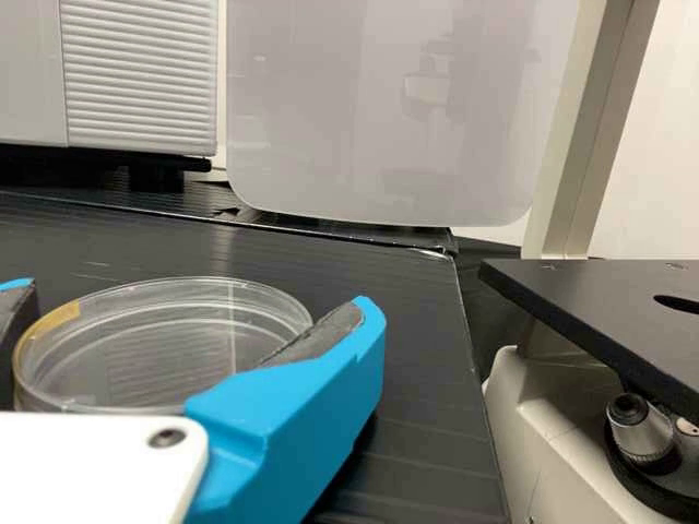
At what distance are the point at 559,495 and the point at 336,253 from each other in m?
0.203

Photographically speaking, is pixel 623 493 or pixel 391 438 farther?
pixel 623 493

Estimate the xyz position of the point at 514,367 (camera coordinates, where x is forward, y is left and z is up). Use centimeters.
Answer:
(31.5, -10.9, -7.0)

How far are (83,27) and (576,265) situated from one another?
42.5 centimetres

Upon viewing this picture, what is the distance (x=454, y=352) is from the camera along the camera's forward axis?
21.6cm

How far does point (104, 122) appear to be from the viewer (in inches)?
17.56

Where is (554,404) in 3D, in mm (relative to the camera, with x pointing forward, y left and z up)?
(305, -130, -91)

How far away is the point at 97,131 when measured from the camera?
0.448 metres

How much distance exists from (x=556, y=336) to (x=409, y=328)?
123 millimetres

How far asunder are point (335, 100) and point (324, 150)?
0.039 meters

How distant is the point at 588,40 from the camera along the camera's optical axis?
30.5cm

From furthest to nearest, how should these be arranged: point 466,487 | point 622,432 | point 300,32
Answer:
point 300,32
point 622,432
point 466,487

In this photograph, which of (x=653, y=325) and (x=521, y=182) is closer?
(x=653, y=325)

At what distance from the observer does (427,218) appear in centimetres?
41.7

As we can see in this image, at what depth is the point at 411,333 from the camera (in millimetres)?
228

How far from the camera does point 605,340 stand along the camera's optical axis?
0.208 metres

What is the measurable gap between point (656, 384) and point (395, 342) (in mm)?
102

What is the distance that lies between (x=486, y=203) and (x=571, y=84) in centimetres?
11.9

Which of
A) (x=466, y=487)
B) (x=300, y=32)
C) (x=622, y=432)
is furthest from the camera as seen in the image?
(x=300, y=32)

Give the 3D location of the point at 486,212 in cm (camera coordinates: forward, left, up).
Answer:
(41.5, -11.9, 4.3)

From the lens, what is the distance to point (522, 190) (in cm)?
40.8

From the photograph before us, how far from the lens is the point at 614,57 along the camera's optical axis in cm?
30.8

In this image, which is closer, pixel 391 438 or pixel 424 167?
pixel 391 438
